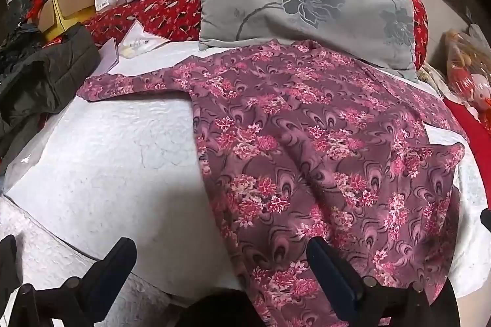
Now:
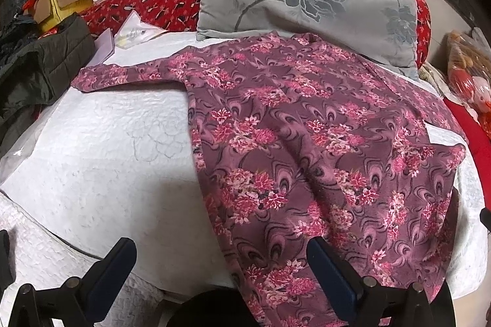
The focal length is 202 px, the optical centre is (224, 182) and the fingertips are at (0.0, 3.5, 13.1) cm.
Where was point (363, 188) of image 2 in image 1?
[363, 190]
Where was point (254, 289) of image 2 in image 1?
[260, 290]
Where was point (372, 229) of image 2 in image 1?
[373, 230]
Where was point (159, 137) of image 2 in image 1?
[166, 145]
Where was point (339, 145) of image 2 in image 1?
[339, 149]
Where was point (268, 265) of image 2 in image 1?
[272, 267]
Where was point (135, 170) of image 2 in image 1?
[143, 177]
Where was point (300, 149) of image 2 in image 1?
[301, 154]
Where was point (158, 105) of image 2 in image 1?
[163, 115]
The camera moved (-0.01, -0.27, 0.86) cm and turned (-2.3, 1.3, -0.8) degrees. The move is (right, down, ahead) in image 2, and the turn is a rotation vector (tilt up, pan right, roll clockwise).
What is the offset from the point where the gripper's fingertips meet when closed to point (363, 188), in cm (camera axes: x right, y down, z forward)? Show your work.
Match in image 1: (363, 190)
Lens distortion: too large to triangulate
Depth ≈ 17.5 cm
Right of the camera ≈ 14.5 cm
Down from the camera ≈ 0.6 cm
From the fingertips = (right, down, depth) − fingertips = (14.5, 0.6, 17.5) − (0.0, 3.5, 13.1) = (14.5, -2.9, 4.4) cm
If I closed now, would that point be between the fingertips? no
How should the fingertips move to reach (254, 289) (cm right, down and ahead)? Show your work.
Match in image 1: (260, 290)
Lens distortion: too large to triangulate
Depth ≈ 15.7 cm
Right of the camera ≈ 2.6 cm
Down from the camera ≈ 9.4 cm
From the fingertips = (right, down, depth) − fingertips = (2.6, 9.4, 15.7) − (0.0, 3.5, 13.1) = (2.6, 5.9, 2.6) cm
If I closed now, would that point be between the fingertips? no
